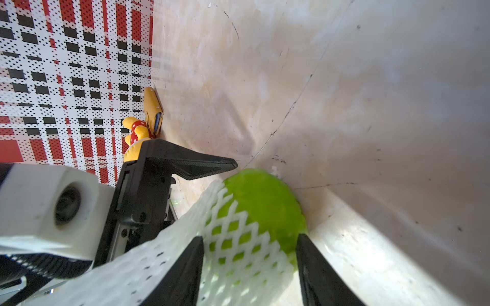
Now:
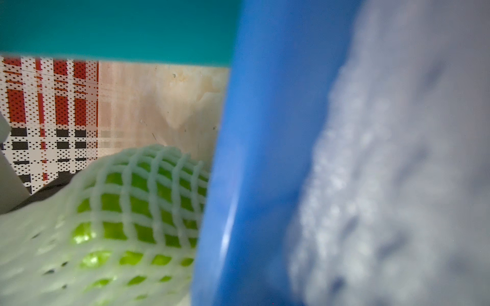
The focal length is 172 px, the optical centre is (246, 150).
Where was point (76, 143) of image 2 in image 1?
[135, 56]
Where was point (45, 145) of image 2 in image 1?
[111, 53]
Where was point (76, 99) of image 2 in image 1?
[134, 9]
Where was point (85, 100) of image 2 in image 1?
[142, 11]
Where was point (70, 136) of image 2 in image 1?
[130, 47]
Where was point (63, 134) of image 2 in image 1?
[124, 45]
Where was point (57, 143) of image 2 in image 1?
[120, 53]
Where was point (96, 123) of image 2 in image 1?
[150, 38]
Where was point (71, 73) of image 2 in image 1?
out of view
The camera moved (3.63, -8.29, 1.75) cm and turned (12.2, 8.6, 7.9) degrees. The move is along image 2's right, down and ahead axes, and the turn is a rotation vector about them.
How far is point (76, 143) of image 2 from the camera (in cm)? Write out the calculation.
In image 1: (135, 56)
Lens distortion: small, but non-square pixels can throw off triangulation
Depth ~ 47.4 cm
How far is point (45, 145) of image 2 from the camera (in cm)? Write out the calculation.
In image 1: (111, 53)
Lens distortion: small, but non-square pixels can throw off triangulation
Depth ~ 43.3 cm
